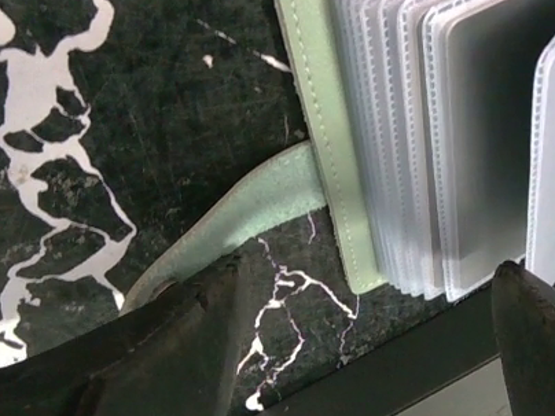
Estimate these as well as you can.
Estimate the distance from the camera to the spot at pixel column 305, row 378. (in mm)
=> 208 mm
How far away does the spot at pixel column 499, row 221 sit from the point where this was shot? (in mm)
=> 139 mm
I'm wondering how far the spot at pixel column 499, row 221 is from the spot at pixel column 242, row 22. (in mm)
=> 76 mm
